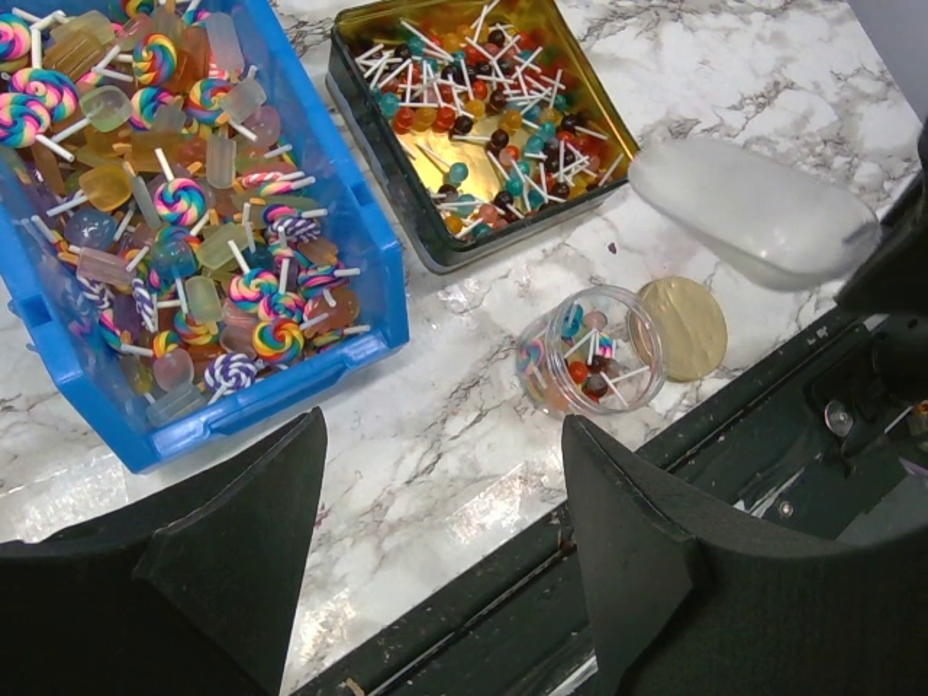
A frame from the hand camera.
If the end effector travels 4 in straight along where it's pointed, does it stop short of the blue bin seen at <60, 319>? Yes or no? No
Along the viewing direction, how far away is the translucent plastic scoop seen at <790, 231>? A rough figure will do. Reply in plain English. The translucent plastic scoop seen at <790, 231> appears at a camera distance of 10 in.
Where is the blue bin seen at <60, 319> left-right relative to the gripper fingers, and how far? A rough figure will do. Reply in plain English. The side-to-side move that centers the gripper on the blue bin seen at <60, 319> is 6 in left.
Need the left-right offset of the translucent plastic scoop seen at <790, 231> wrt the fingertips. A rough figure will do. Reply in plain English. Measured sideways from the fingers, the position of the translucent plastic scoop seen at <790, 231> is 6 in right.
